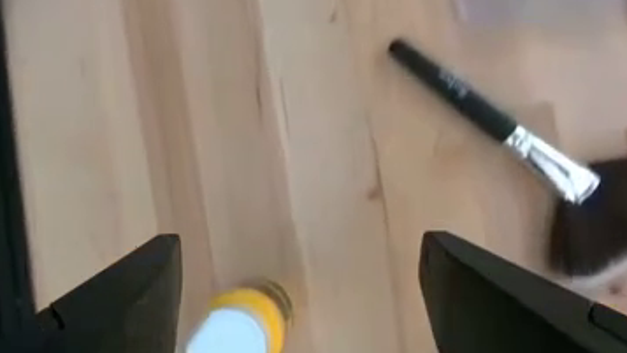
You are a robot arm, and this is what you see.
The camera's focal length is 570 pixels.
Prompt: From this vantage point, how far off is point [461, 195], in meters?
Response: I'd estimate 0.288 meters.

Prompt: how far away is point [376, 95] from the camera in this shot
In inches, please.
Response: Looks like 11.5 inches.

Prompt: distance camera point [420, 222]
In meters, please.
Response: It's about 0.288 meters away.

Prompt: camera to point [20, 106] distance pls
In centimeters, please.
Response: The depth is 29.7 centimeters.

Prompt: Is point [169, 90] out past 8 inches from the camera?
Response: yes

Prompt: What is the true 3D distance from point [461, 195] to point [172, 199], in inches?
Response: approx 5.7 inches

